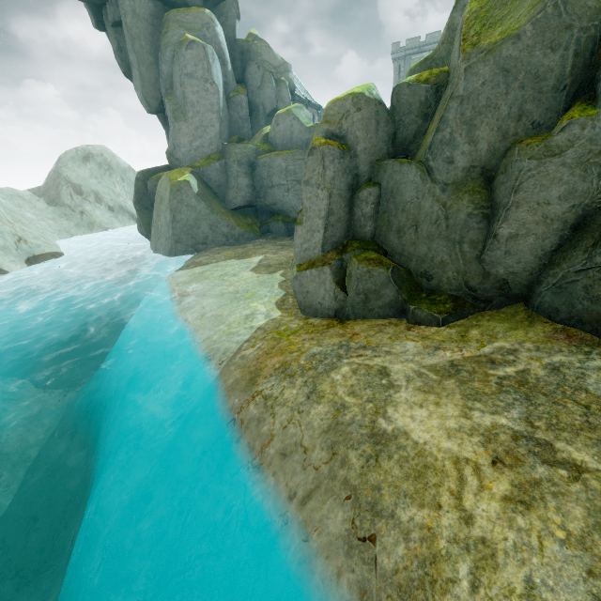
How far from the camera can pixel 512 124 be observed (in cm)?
580

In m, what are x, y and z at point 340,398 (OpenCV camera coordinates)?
(0.69, 1.69, 5.18)

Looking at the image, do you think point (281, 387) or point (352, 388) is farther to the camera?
point (281, 387)

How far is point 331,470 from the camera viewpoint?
4359 millimetres

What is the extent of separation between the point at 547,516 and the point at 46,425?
17.6m

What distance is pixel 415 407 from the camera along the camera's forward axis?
15.1 ft

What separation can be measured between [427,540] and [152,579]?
15.1ft

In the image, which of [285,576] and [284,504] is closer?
[285,576]

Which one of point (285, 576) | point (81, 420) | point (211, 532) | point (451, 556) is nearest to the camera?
point (451, 556)

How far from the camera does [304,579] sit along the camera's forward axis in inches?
149

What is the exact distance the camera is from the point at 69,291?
24.4m

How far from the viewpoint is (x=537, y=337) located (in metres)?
5.57

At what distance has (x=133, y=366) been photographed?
404 inches

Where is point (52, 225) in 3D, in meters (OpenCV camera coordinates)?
(-33.55, -10.09, 40.59)

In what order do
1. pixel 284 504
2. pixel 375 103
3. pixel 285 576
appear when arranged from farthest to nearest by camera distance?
pixel 375 103
pixel 284 504
pixel 285 576

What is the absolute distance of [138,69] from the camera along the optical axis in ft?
76.6

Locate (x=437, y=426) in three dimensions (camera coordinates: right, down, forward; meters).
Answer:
(1.92, 1.77, 4.22)

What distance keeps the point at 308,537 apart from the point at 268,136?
2543 cm

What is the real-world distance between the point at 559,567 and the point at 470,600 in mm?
872

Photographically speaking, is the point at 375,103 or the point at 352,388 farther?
the point at 375,103

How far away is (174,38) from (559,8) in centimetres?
2649

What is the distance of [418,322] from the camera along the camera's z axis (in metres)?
7.01

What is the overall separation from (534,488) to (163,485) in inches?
246
